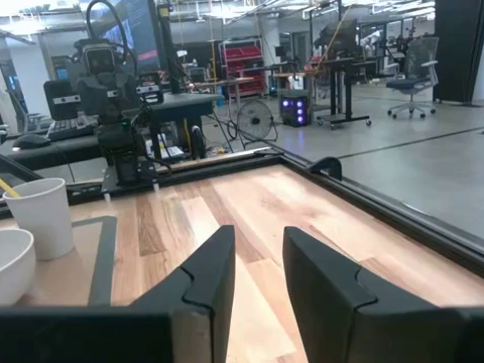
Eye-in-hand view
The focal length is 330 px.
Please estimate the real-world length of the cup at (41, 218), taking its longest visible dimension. 12.5 cm
